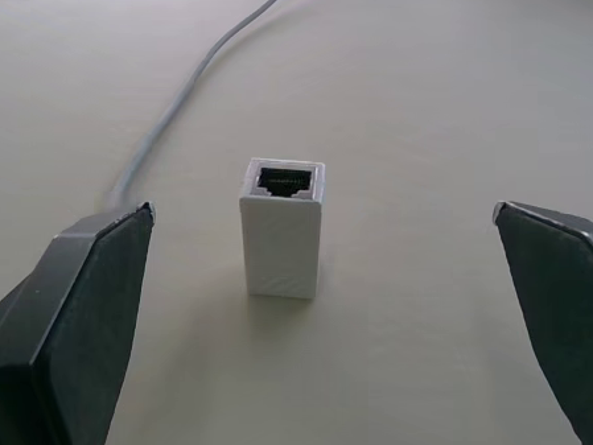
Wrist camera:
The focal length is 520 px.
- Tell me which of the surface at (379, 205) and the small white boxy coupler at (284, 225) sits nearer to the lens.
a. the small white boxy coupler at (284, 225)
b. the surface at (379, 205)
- a
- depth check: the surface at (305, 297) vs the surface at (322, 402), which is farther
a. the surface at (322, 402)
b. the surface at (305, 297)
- b
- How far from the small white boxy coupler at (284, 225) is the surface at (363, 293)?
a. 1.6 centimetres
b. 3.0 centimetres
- b
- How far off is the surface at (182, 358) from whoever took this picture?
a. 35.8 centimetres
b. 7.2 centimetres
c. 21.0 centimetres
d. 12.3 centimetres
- d
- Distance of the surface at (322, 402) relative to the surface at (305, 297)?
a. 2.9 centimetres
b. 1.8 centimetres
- a
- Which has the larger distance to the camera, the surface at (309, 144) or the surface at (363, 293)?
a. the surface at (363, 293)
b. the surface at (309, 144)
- b
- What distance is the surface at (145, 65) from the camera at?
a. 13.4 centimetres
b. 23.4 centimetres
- b
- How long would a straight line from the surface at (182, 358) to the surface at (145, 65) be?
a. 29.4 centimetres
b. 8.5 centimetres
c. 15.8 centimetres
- c
